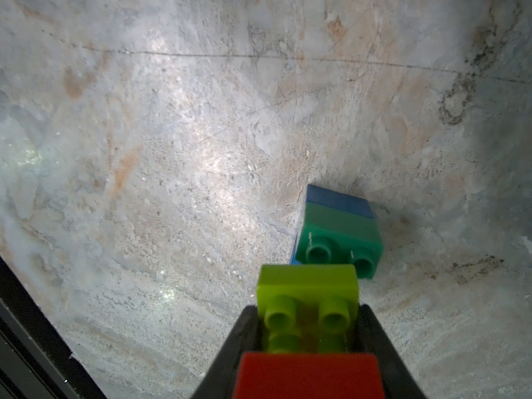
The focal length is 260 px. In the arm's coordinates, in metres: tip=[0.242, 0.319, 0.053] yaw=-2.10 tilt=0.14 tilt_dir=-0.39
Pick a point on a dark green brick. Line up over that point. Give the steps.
Dark green brick: at (340, 237)
Going straight down, the gripper lands at: (301, 320)
Gap right in the image: about 0.015 m
Gap up in the image: about 0.022 m
Image right, in the arm's axes = (cos(yaw), sin(yaw)) = (cos(-2.10), sin(-2.10)) = (-0.505, -0.863)
Image up, in the arm's axes = (-sin(yaw), cos(yaw)) = (0.863, -0.505)
Move = gap right * image right + gap up * image up = 0.015 * (-0.505, -0.863) + 0.022 * (0.863, -0.505) = (0.011, -0.024) m
Target = tip + move = (0.242, 0.319) + (0.011, -0.024) = (0.253, 0.295) m
Distance to move = sqrt(0.011^2 + (-0.024)^2) = 0.026 m
Lined up to begin with (within 0.02 m)? 0.026 >= 0.02, so no
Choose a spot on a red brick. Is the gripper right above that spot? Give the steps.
Red brick: at (307, 380)
Going straight down, the gripper lands at: (301, 320)
Gap right in the image: about 0.002 m
Gap up in the image: about 0.022 m (measured in the arm's xy plane; from this camera angle, the point appears below the landing spot)
Image right, in the arm's axes = (cos(yaw), sin(yaw)) = (cos(-2.10), sin(-2.10)) = (-0.505, -0.863)
Image up, in the arm's axes = (-sin(yaw), cos(yaw)) = (0.863, -0.505)
Move = gap right * image right + gap up * image up = 0.002 * (-0.505, -0.863) + 0.022 * (0.863, -0.505) = (0.018, -0.013) m
Target = tip + move = (0.242, 0.319) + (0.018, -0.013) = (0.260, 0.306) m
Distance to move = sqrt(0.018^2 + (-0.013)^2) = 0.022 m
Lined up (within 0.02 m)? 0.022 >= 0.02, so no
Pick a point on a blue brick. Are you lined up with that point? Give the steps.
Blue brick: at (340, 200)
Going straight down, the gripper lands at: (301, 320)
Gap right in the image: about 0.017 m
Gap up in the image: about 0.026 m
Image right, in the arm's axes = (cos(yaw), sin(yaw)) = (cos(-2.10), sin(-2.10)) = (-0.505, -0.863)
Image up, in the arm's axes = (-sin(yaw), cos(yaw)) = (0.863, -0.505)
Move = gap right * image right + gap up * image up = 0.017 * (-0.505, -0.863) + 0.026 * (0.863, -0.505) = (0.014, -0.028) m
Target = tip + move = (0.242, 0.319) + (0.014, -0.028) = (0.256, 0.291) m
Distance to move = sqrt(0.014^2 + (-0.028)^2) = 0.031 m
Lined up (within 0.02 m)? 0.031 >= 0.02, so no
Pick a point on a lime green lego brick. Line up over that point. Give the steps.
Lime green lego brick: at (307, 283)
Going straight down, the gripper lands at: (301, 320)
Gap right in the image: about 0.002 m
Gap up in the image: about 0.023 m
Image right, in the arm's axes = (cos(yaw), sin(yaw)) = (cos(-2.10), sin(-2.10)) = (-0.505, -0.863)
Image up, in the arm's axes = (-sin(yaw), cos(yaw)) = (0.863, -0.505)
Move = gap right * image right + gap up * image up = 0.002 * (-0.505, -0.863) + 0.023 * (0.863, -0.505) = (0.019, -0.013) m
Target = tip + move = (0.242, 0.319) + (0.019, -0.013) = (0.261, 0.306) m
Distance to move = sqrt(0.019^2 + (-0.013)^2) = 0.023 m
Lined up to begin with (within 0.02 m)? 0.023 >= 0.02, so no
